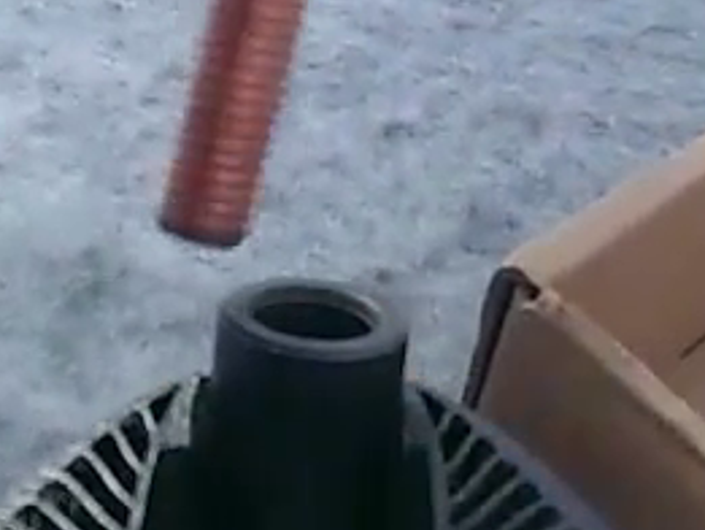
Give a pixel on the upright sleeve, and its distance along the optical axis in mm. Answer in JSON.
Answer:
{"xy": [301, 417], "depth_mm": 111}

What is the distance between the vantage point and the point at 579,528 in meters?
0.10

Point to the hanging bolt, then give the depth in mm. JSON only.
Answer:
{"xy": [257, 28], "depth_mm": 105}

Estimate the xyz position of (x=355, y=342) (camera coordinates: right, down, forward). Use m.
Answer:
(0.000, 0.007, 0.112)

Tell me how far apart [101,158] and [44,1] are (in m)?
0.06

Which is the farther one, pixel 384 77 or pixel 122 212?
pixel 384 77

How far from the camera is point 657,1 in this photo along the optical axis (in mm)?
297

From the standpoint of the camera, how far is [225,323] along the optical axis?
11.5cm

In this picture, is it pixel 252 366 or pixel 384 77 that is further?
pixel 384 77

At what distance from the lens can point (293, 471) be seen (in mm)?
113

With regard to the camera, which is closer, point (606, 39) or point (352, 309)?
point (352, 309)

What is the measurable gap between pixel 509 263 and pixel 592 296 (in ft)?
0.06

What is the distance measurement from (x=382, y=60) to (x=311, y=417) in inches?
6.28

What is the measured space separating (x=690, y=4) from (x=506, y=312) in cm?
18.3

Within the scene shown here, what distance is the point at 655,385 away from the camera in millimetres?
131

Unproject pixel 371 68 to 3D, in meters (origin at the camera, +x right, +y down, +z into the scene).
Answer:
(0.004, -0.042, 0.256)

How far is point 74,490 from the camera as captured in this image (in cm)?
10.4

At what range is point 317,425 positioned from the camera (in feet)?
0.36

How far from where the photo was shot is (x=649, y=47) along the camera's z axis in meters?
0.28
